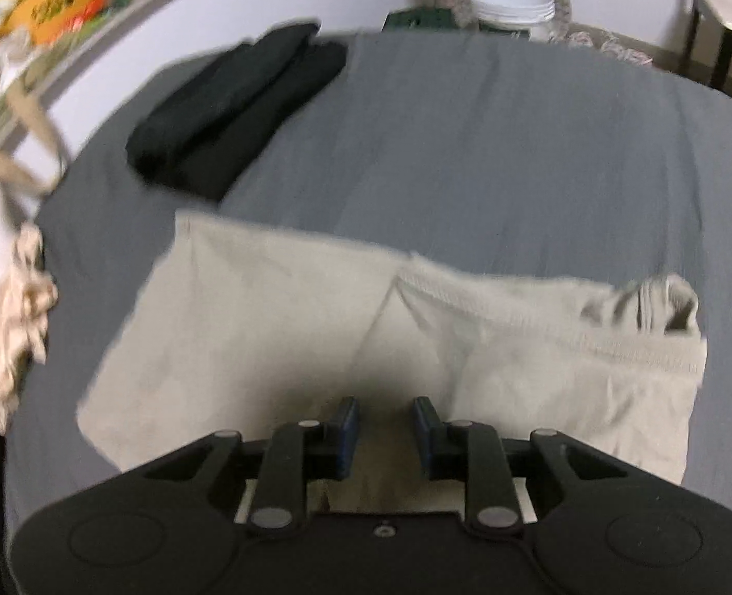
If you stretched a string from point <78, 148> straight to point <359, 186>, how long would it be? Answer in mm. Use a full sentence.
The 3D distance between point <78, 148> and point <359, 186> comes to 582 mm.

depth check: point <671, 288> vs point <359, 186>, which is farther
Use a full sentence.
Of point <671, 288> and point <359, 186>, the more distant from the viewpoint is point <359, 186>.

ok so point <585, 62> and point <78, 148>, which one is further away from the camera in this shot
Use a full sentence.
Comparing point <78, 148> and point <585, 62>, the more distant object is point <78, 148>.

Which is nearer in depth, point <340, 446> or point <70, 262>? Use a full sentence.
In the depth comparison of point <340, 446> and point <70, 262>, the closer one is point <340, 446>.

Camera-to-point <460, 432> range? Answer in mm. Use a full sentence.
Point <460, 432> lies at roughly 97 mm from the camera.

